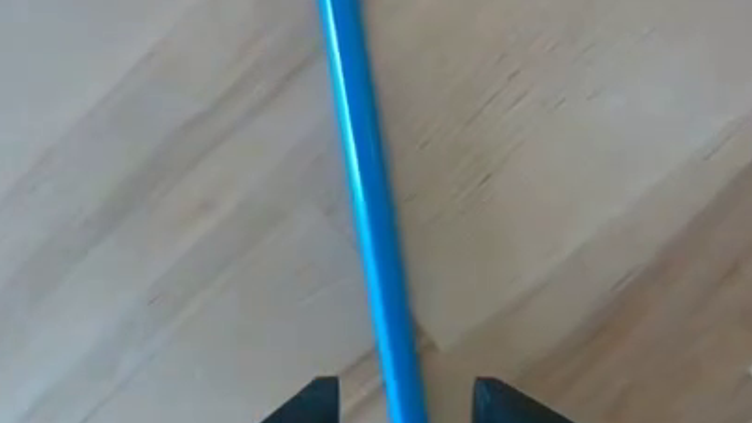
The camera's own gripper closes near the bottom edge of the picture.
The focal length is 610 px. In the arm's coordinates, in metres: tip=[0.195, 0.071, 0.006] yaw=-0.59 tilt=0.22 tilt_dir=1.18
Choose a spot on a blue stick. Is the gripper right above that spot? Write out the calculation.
Blue stick: pixel (376, 280)
Going straight down, the gripper lands at: (413, 384)
Gap right in the picture ≈ -0.007 m
Gap up in the picture ≈ 0.022 m
Picture right, in the arm's axes = (cos(yaw), sin(yaw)) = (cos(-0.59), sin(-0.59)) = (0.831, -0.556)
Picture up, in the arm's axes = (-sin(yaw), cos(yaw)) = (0.556, 0.831)
Move = gap right × picture right + gap up × picture up = -0.007 × (0.831, -0.556) + 0.022 × (0.556, 0.831) = (0.006, 0.022) m
Target = tip + move = (0.195, 0.071) + (0.006, 0.022) = (0.201, 0.093) m
Length of the move = √(0.006² + 0.022²) = 0.023 m
Lined up (within 0.02 m)? 0.023 ≥ 0.02, so no
